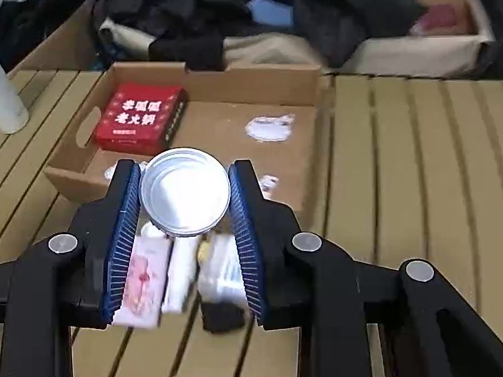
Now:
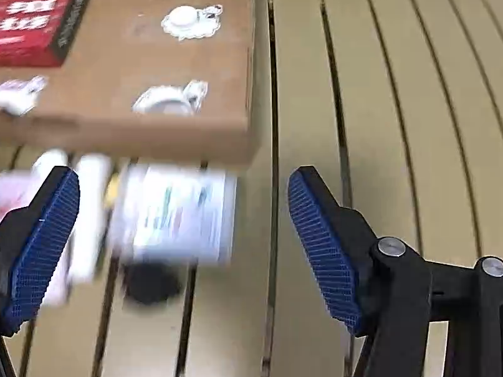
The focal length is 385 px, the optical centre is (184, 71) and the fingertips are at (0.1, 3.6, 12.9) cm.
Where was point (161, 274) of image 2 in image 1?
[232, 311]
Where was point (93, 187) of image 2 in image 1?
[188, 246]
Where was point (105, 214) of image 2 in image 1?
[195, 267]
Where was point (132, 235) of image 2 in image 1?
[214, 283]
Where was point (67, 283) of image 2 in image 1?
[160, 311]
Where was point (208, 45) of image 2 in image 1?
[281, 148]
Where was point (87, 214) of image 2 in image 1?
[182, 264]
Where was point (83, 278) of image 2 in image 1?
[173, 311]
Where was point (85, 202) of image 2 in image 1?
[181, 255]
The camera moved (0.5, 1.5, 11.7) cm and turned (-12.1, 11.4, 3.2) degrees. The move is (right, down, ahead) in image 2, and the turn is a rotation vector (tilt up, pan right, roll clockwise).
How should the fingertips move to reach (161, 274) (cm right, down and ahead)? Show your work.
In image 1: (232, 311)
Lens distortion: too large to triangulate
Estimated depth ≈ 24.6 cm
Right of the camera ≈ -1.6 cm
Down from the camera ≈ 14.4 cm
Offset = (right, down, depth) − fingertips = (-1.6, 14.4, 24.6) − (0.1, 3.6, 12.9) = (-1.7, 10.8, 11.7) cm
Would the fingertips close on that exact spot? no
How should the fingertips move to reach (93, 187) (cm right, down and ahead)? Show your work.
In image 1: (188, 246)
Lens distortion: too large to triangulate
Estimated depth ≈ 27.6 cm
Right of the camera ≈ -6.9 cm
Down from the camera ≈ 8.7 cm
Offset = (right, down, depth) − fingertips = (-6.9, 8.7, 27.6) − (0.1, 3.6, 12.9) = (-7.0, 5.1, 14.7) cm
Would the fingertips close on that exact spot? no
